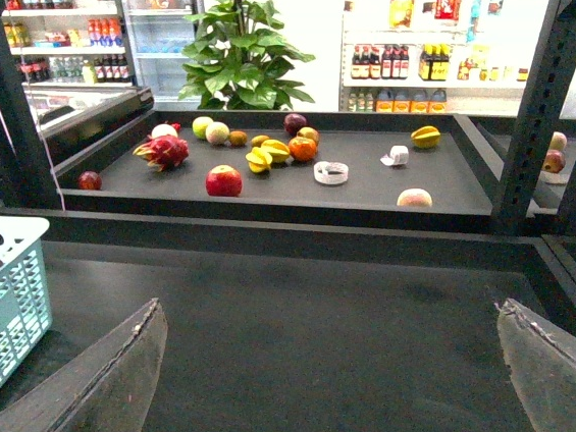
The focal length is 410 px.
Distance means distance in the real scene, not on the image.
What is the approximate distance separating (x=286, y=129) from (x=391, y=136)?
37.9cm

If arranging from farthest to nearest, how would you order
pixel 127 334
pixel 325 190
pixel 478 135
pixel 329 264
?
pixel 478 135 > pixel 325 190 > pixel 329 264 > pixel 127 334

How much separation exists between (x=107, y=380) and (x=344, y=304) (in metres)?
0.676

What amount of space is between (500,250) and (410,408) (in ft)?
1.247

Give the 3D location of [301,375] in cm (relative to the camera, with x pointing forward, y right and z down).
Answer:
(59.9, 2.0, 23.7)

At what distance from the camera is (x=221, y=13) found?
7.330ft

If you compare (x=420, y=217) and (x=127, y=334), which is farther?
(x=420, y=217)

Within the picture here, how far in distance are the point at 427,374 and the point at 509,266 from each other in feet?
1.052

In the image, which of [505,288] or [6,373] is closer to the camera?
[6,373]

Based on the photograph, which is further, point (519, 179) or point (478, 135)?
point (478, 135)

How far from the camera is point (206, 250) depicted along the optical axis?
0.868 m

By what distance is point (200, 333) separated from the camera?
67.0 cm

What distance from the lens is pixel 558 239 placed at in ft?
2.508

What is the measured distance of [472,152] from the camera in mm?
1199

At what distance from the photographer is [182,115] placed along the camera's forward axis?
63.36 inches

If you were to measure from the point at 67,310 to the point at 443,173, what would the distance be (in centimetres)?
100.2

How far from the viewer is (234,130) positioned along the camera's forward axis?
5.157ft

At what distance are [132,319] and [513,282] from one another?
818 mm

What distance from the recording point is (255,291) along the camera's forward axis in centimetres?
75.5

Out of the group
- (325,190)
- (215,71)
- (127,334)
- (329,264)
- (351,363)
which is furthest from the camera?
(215,71)

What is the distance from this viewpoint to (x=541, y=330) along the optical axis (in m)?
0.083

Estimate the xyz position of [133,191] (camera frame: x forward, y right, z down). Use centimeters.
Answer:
(113.0, -43.1, -6.9)

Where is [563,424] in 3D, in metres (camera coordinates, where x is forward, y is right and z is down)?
(0.078, 0.053, 0.041)
